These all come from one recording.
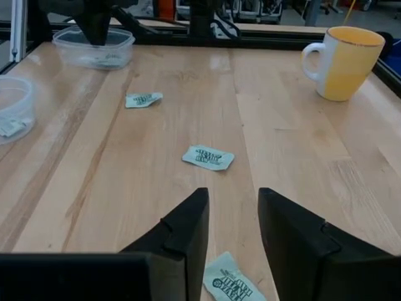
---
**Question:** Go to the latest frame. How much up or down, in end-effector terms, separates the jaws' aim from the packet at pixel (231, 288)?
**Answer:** down: 12.5 cm

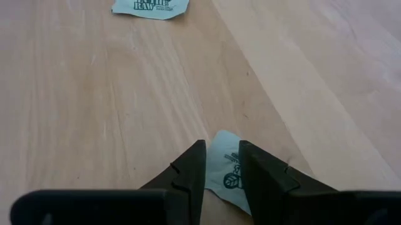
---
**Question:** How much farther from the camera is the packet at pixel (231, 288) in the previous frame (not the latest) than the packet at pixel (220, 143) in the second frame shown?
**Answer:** 11.0 cm

